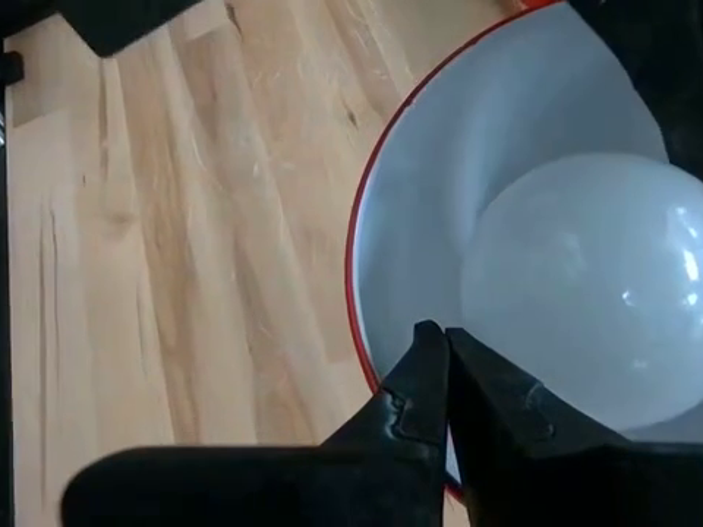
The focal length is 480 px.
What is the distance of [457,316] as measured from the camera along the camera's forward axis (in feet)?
0.470

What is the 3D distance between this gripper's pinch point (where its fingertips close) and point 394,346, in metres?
0.022

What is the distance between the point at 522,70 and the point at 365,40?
0.816 ft

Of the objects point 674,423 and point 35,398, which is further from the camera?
point 35,398

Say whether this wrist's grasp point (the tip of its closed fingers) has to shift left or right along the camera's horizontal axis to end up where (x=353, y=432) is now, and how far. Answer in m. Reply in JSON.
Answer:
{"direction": "left", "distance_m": 0.022}

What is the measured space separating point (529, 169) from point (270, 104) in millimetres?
260

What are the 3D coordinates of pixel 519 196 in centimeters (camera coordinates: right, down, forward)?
(5.1, -2.0, 13.9)

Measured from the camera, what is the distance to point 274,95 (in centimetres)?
36.2

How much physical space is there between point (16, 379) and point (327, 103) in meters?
0.283

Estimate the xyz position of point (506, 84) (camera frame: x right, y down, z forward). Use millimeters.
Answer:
(45, -53, 135)

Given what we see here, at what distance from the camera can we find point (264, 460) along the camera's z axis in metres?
0.035

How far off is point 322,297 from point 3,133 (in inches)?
12.24

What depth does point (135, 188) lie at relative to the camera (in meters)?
0.371

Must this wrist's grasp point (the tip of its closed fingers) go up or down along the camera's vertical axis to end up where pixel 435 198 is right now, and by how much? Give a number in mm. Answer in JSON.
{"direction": "up", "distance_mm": 39}

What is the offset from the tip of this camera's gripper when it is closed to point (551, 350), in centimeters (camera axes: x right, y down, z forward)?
(3.4, 0.5, 2.0)

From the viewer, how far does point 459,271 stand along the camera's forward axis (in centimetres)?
14.5

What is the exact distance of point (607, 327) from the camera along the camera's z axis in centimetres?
12.3

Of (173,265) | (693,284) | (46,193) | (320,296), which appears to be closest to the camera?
(693,284)

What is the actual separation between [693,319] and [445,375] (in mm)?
91

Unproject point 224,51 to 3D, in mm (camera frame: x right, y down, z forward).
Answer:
(-99, -167, 387)

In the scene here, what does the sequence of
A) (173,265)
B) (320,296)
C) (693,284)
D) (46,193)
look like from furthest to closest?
(46,193), (173,265), (320,296), (693,284)

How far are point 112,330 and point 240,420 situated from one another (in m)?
0.117

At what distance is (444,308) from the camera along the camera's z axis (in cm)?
14.2

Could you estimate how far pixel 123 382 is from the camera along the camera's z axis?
321 millimetres

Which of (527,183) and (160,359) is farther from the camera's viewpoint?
(160,359)

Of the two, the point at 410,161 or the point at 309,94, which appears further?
the point at 309,94

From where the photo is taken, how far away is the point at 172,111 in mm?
384
